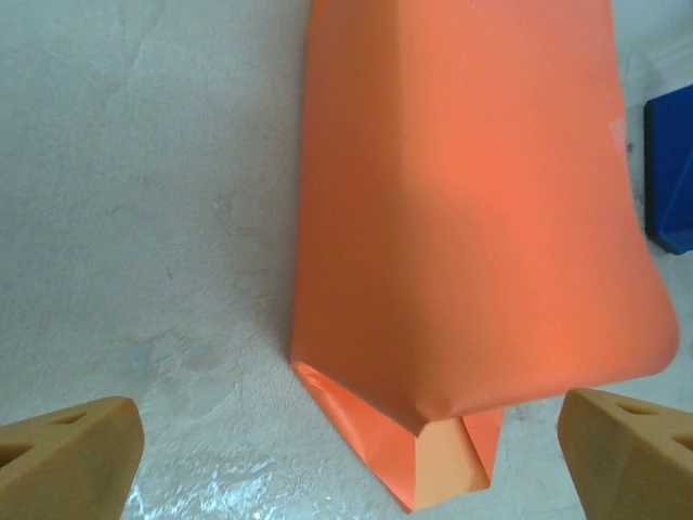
What's the camera's distance to the spot at [349, 47]?
A: 3.3 inches
B: 6.0 inches
B
From the spot at [27, 444], how far is the spot at [356, 457]?
A: 5.3 inches
B: 11.0 inches
A
What's farther from the viewpoint: the spot at [27, 444] or the spot at [157, 496]?
A: the spot at [157, 496]
B: the spot at [27, 444]
A
How far is the spot at [641, 112] to the spot at [661, 424]?
A: 3.8 inches
B: 8.3 inches
C: 18.2 inches
C
